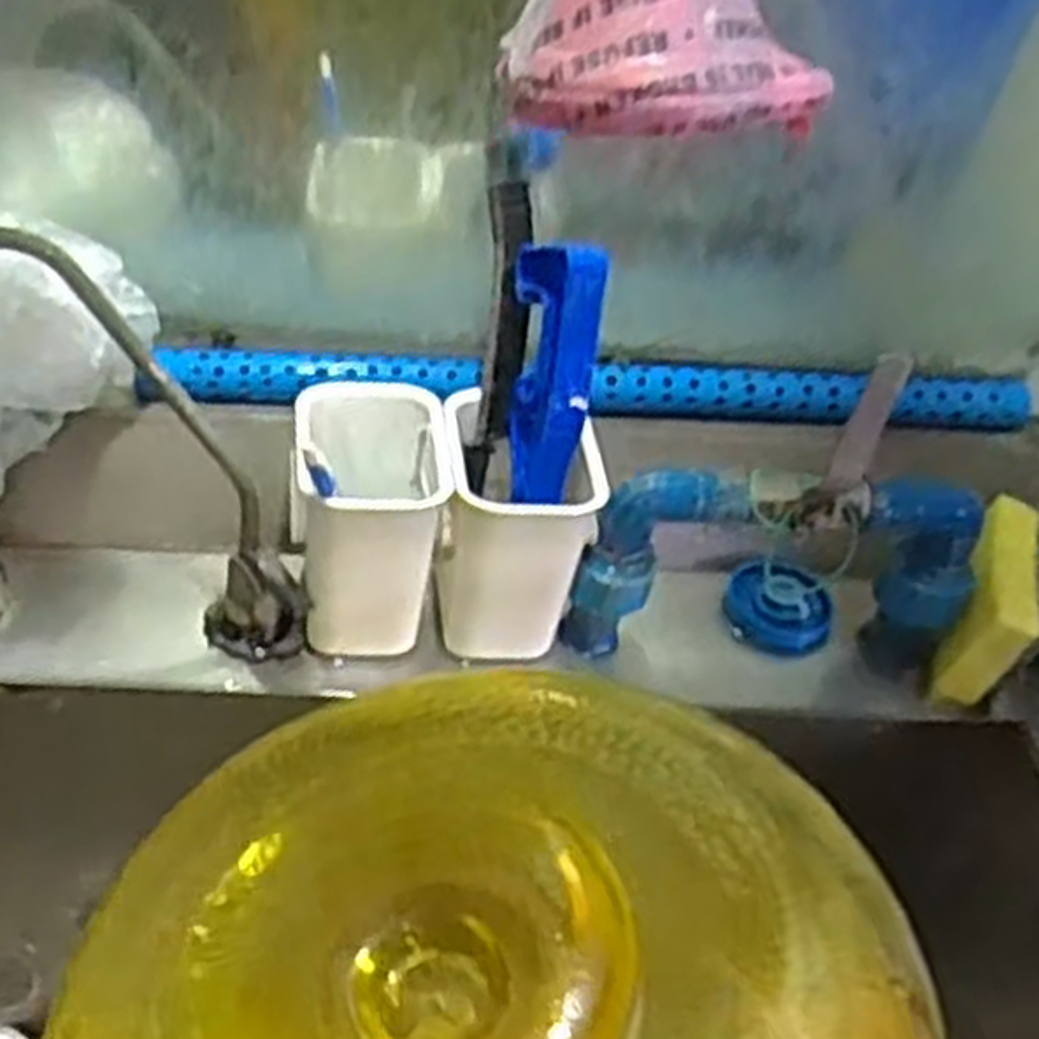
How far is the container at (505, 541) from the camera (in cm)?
65.7
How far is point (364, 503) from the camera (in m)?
0.619
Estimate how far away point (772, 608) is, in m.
0.701
